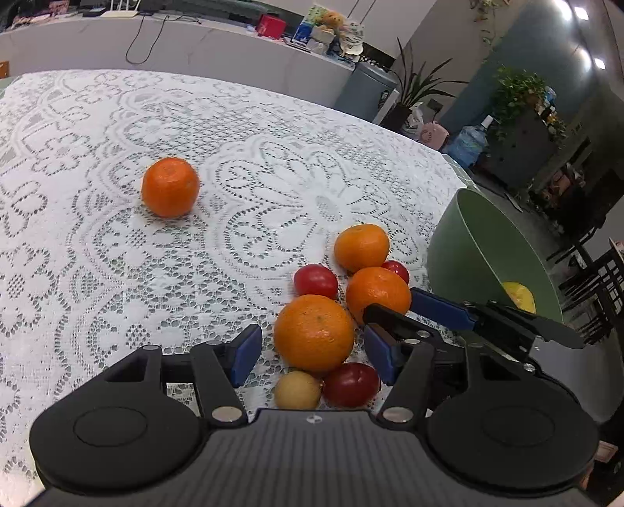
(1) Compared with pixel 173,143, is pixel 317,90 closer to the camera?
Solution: no
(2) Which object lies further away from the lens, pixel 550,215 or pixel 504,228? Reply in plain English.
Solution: Pixel 550,215 lies farther out.
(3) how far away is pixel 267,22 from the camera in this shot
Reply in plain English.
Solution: Looks like 46.9 inches.
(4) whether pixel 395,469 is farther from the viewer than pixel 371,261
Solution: no
